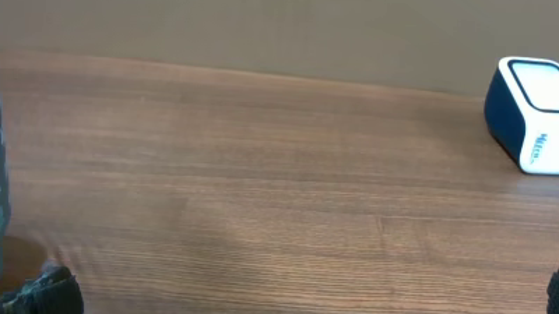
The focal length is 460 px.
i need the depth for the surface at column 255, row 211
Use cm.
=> 38.3
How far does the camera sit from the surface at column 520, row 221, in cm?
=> 39.3
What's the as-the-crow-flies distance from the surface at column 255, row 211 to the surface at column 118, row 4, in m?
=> 0.372
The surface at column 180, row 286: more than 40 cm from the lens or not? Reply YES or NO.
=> NO
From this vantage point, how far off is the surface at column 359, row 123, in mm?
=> 526
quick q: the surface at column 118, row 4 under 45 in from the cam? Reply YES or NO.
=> YES
